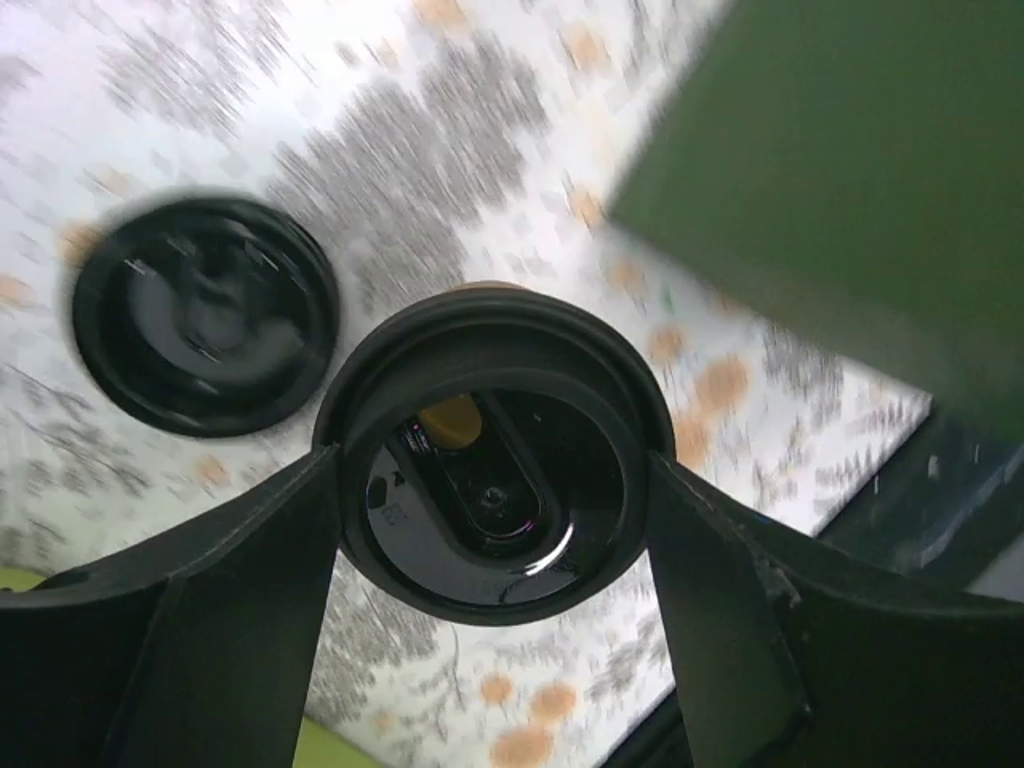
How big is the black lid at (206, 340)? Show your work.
True size ~ 9.0 cm
Edge pixels: (206, 199), (206, 436)
Size in the image = 436 - 199 = 237 px
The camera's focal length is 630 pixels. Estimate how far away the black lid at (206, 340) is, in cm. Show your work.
Depth = focal length * true size / size in the image = 630 * 9.0 / 237 = 23.9 cm
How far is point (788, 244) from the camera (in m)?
0.29
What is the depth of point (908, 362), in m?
0.33
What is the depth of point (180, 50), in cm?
22.6
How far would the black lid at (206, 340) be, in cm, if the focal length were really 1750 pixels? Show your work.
Depth = focal length * true size / size in the image = 1750 * 9.0 / 237 = 66.5 cm
